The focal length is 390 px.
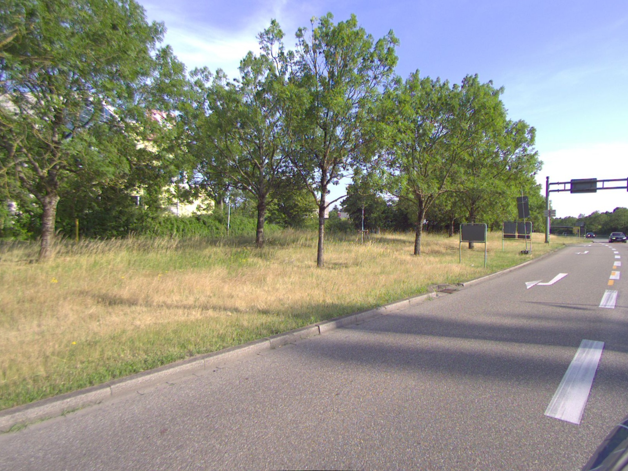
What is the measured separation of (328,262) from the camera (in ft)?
53.9

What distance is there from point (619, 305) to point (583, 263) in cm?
1118

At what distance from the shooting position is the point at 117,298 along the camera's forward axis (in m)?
7.92

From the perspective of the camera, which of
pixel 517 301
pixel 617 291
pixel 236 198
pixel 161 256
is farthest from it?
pixel 236 198

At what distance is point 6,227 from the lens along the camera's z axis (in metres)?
23.8

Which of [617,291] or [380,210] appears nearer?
[617,291]

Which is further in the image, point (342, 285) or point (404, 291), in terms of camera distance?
point (342, 285)

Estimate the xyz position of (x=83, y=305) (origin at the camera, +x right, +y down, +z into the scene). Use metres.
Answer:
(-4.36, 1.28, 7.43)

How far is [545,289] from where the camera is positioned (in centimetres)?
967

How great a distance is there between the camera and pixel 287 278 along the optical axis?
34.7ft

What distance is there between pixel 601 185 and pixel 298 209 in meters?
32.4

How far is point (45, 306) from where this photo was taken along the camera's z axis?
713 cm

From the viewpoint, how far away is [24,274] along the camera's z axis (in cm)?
953

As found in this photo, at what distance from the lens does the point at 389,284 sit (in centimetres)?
978

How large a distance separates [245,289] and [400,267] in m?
6.17

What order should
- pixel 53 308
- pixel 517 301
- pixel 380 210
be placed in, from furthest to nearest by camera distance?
pixel 380 210, pixel 517 301, pixel 53 308

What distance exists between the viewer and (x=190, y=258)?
46.7 feet

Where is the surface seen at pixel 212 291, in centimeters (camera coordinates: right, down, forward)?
(-241, 127, 925)

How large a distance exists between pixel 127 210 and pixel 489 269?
82.4 feet

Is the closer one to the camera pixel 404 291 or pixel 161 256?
pixel 404 291

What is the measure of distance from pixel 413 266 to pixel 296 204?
25714mm

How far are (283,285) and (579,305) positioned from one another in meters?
6.40

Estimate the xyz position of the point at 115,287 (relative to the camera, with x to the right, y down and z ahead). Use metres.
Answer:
(-4.43, 1.12, 8.72)
